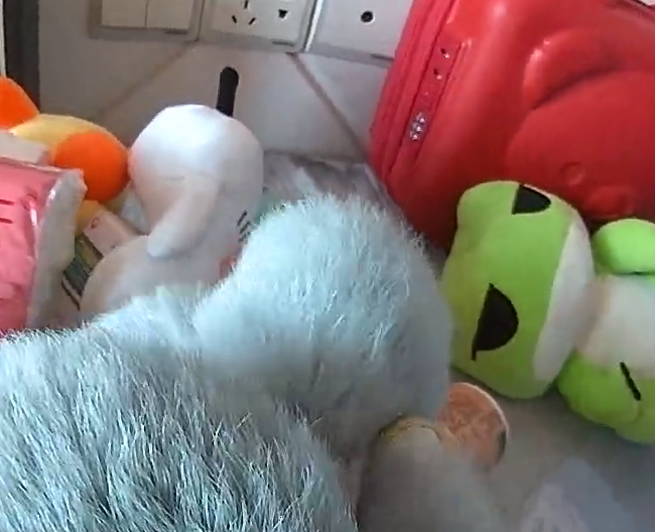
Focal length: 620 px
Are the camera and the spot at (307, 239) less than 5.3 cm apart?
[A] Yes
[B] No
[B]
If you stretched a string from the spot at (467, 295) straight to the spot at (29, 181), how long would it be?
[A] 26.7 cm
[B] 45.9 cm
[A]
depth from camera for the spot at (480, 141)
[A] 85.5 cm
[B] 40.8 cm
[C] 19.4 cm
[B]
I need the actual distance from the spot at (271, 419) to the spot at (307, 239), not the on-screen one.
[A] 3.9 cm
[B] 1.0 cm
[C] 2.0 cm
[A]
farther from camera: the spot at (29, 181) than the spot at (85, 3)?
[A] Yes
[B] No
[B]
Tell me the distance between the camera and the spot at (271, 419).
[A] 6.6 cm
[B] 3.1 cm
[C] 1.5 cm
[A]
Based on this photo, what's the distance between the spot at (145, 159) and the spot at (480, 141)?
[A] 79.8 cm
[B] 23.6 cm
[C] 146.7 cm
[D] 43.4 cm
[B]
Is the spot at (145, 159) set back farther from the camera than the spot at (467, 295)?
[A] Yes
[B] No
[B]
